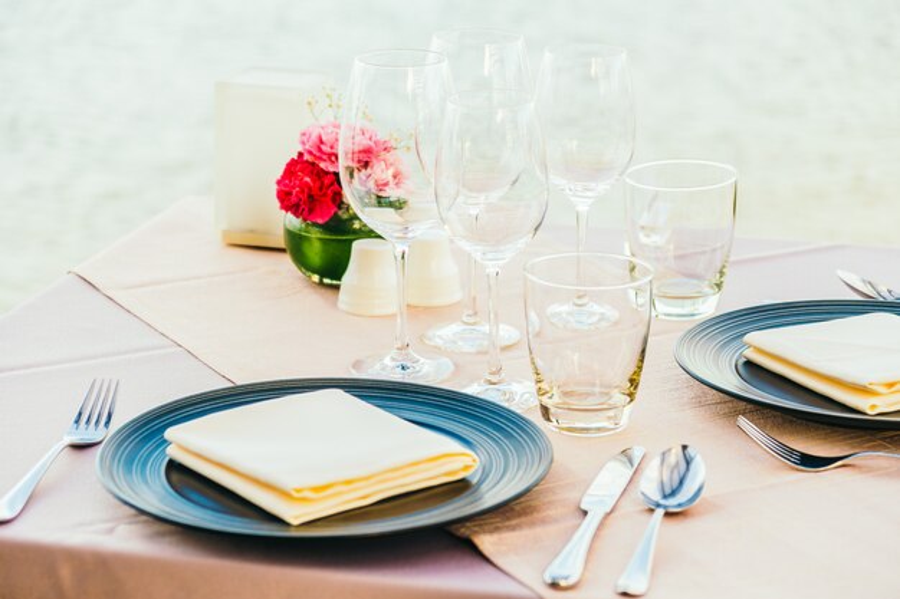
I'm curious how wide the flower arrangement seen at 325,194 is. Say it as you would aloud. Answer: ten centimetres
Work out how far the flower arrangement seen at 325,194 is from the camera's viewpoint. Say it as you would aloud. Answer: one hundred fifty-five centimetres
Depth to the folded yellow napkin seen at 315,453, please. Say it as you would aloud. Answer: one hundred seventeen centimetres
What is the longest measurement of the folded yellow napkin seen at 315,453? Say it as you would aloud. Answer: eighteen centimetres
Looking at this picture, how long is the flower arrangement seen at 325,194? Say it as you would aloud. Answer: fourteen centimetres
